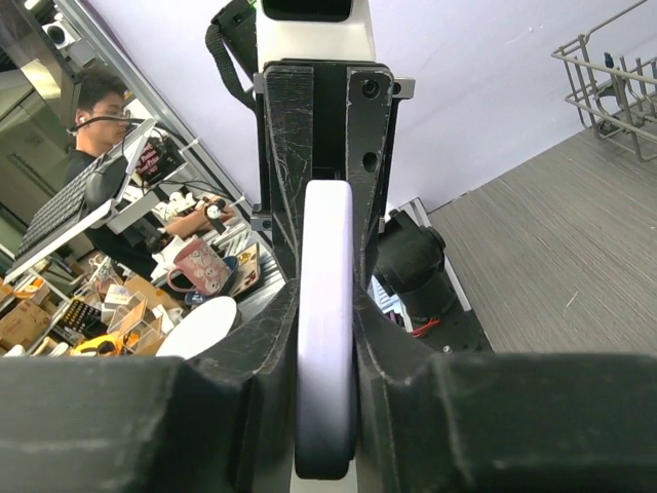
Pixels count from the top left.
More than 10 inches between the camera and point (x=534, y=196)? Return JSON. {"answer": true}
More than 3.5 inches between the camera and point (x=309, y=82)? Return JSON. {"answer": true}
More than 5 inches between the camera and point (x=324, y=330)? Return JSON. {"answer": false}
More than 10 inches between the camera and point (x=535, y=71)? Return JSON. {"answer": true}
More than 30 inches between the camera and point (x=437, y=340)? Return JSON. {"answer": false}
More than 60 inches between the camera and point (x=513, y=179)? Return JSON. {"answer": false}
